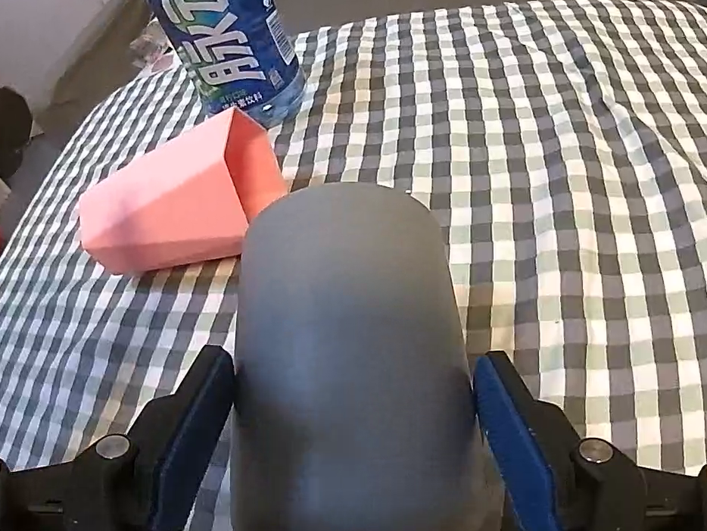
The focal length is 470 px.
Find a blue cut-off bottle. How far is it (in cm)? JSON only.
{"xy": [229, 32], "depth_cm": 23.4}
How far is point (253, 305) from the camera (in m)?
0.119
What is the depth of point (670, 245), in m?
0.168
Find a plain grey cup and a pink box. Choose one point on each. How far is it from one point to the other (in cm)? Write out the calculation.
Plain grey cup: at (347, 376), depth: about 9.8 cm
Pink box: at (185, 202), depth: about 18.9 cm
Gap across the image: about 8.3 cm
Depth gap = 18.9 - 9.8 = 9.1 cm
Straight-line distance = sqrt(gap across the image^2 + depth gap^2) = sqrt(8.3^2 + 9.1^2) = 12.3 cm
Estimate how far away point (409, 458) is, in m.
0.091
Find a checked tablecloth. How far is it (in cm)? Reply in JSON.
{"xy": [619, 196], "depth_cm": 19.1}
